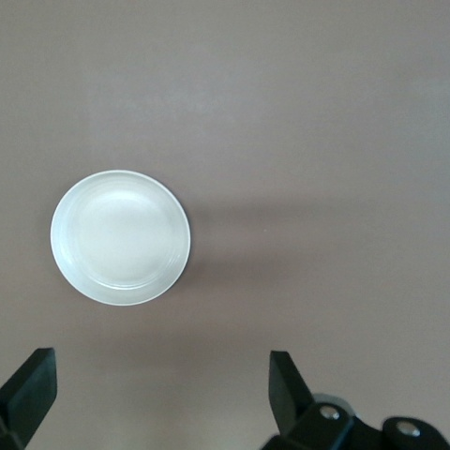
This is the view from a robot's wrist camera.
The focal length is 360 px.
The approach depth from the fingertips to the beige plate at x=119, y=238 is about 37.6 cm.
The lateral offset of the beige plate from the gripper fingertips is 8.9 cm left.
